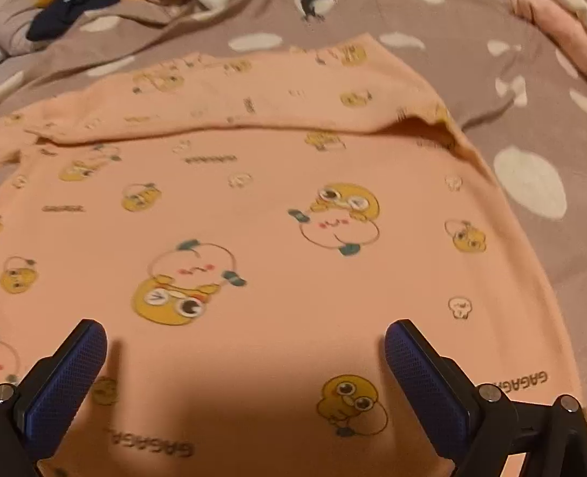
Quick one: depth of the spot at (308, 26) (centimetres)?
39.8 centimetres.
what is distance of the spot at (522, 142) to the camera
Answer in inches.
Its depth is about 8.6 inches.
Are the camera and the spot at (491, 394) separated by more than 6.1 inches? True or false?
false
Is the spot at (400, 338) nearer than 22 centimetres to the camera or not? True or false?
true
